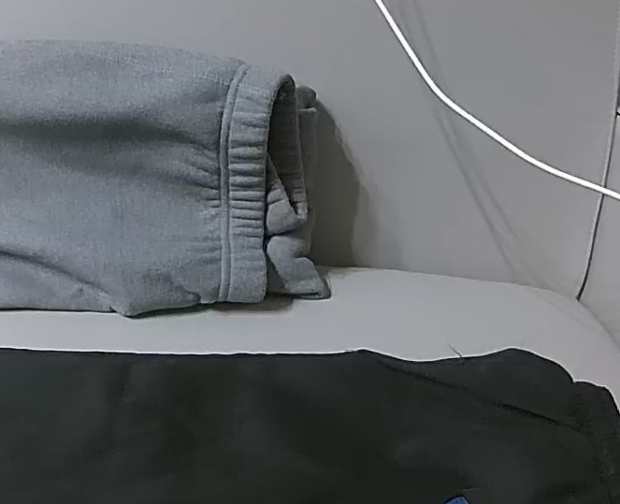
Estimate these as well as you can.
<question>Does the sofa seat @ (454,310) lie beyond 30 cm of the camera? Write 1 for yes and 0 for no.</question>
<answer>1</answer>
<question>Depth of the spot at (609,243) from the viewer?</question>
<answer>52.4 cm</answer>
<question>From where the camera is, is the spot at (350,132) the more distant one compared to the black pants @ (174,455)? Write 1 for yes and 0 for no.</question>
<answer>1</answer>
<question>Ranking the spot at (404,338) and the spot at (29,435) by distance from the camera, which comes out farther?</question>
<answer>the spot at (404,338)</answer>
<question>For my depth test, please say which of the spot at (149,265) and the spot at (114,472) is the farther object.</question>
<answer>the spot at (149,265)</answer>
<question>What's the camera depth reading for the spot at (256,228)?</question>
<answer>45.8 cm</answer>
